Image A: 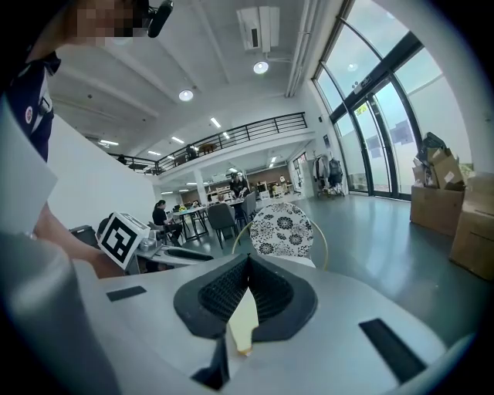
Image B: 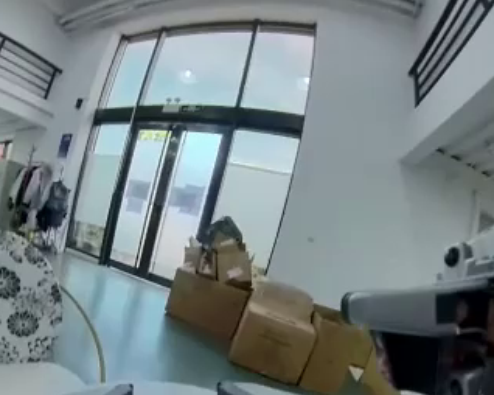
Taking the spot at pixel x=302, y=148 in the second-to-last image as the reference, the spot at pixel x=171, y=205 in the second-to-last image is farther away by 4 feet.
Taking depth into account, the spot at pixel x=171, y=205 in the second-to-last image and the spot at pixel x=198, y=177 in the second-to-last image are 11 feet apart.
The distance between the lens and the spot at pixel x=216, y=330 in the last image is 7 feet.
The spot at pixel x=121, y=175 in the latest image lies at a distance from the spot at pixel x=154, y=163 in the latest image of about 2 feet.
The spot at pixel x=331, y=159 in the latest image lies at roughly 10 feet from the camera.
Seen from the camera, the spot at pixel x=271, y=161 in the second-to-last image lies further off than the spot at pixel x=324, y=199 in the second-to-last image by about 8 feet.
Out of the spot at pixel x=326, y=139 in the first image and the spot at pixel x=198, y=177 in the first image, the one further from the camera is the spot at pixel x=198, y=177 in the first image.
